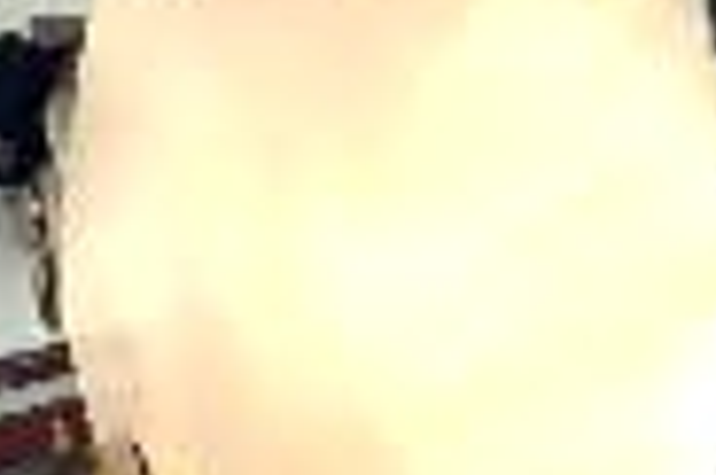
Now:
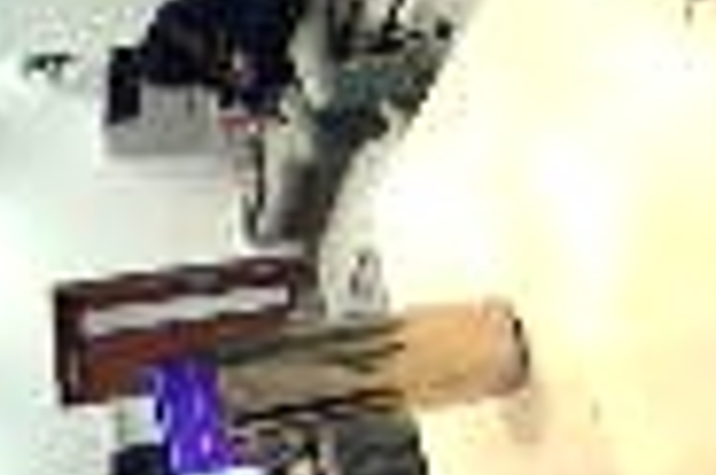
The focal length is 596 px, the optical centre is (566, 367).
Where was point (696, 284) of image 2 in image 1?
[231, 455]
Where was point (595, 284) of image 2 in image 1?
[177, 437]
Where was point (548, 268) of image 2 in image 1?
[151, 411]
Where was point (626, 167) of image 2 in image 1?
[162, 294]
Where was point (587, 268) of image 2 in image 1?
[169, 417]
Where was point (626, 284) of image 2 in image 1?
[194, 442]
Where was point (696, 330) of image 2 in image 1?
out of view
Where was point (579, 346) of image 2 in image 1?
out of view
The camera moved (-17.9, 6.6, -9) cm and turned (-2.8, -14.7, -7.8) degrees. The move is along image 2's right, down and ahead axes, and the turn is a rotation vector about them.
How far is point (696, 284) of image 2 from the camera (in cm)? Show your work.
In image 1: (231, 455)
Lens distortion: too large to triangulate
Depth ~ 38.9 cm
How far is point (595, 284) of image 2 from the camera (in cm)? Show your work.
In image 1: (177, 437)
Lens distortion: too large to triangulate
Depth ~ 48.0 cm
